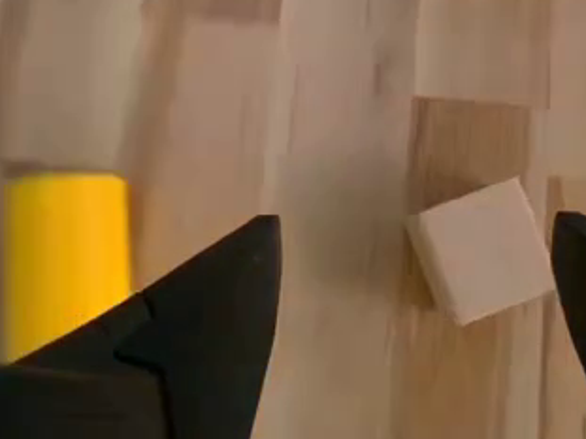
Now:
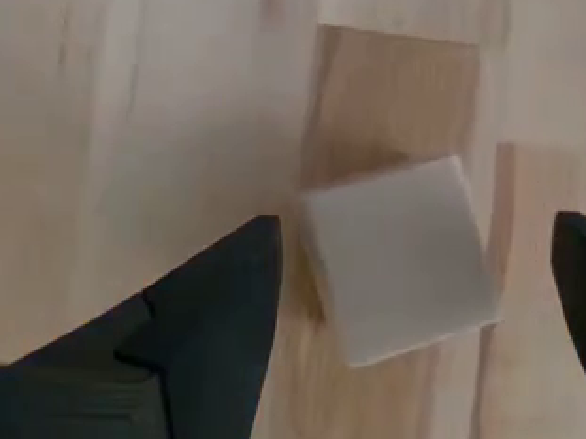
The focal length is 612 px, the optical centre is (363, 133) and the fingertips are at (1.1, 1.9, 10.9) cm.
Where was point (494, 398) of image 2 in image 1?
[558, 348]
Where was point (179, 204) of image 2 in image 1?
[323, 225]
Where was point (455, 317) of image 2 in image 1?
[524, 289]
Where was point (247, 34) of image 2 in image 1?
[365, 105]
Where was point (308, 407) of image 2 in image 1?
[417, 367]
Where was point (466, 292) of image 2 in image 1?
[530, 274]
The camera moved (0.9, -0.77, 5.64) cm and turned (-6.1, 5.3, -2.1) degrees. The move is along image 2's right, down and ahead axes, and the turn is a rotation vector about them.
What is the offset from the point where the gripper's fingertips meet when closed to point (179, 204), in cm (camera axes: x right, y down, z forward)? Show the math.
In image 1: (323, 225)
Lens distortion: small
Corrected for the turn = (323, 225) rotated by (6.1, -5.3, 2.1) degrees = (264, 157)
Disparity in x = 264 - 179 = 85 px
Pixels from centre = 264 - 363 = -99 px
Depth = (focal length * move right - pixels from centre * move ahead) / disparity = (612 * 0.9 - (-99) * 5.64) / 85 = (550.8 - (-558.36)) / 85 = 1109.16 / 85 = 13.0 cm
Right of the camera = (x - centre x) * depth / focal length = (179 - 363) * 13.0 / 612 = -3.9 cm
Down from the camera = (y - centre y) * depth / focal length = (204 - 133) * 13.0 / 612 = 1.5 cm
Offset = (right, down, depth) - fingertips = (-3.9, 1.5, 13.0) - (1.1, 1.9, 10.9) = (-5.0, -0.4, 2.1) cm
Between the fingers? no
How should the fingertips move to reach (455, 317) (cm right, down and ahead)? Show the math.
In image 1: (524, 289)
Lens distortion: small
Corrected for the turn = (524, 289) rotated by (6.1, -5.3, 2.1) degrees = (458, 223)
Disparity in y = 223 - 317 = -94 px
Pixels from centre = 223 - 133 = 90 px
Depth = (focal length * move down - pixels from centre * move ahead) / disparity = (612 * (-0.77) - 90 * 5.64) / (-94) = (-471.24 - 507.6) / (-94) = -978.84 / (-94) = 10.4 cm
Right of the camera = (x - centre x) * depth / focal length = (455 - 363) * 10.4 / 612 = 1.6 cm
Down from the camera = (y - centre y) * depth / focal length = (317 - 133) * 10.4 / 612 = 3.1 cm
Offset = (right, down, depth) - fingertips = (1.6, 3.1, 10.4) - (1.1, 1.9, 10.9) = (0.5, 1.2, -0.5) cm
Between the fingers? maybe
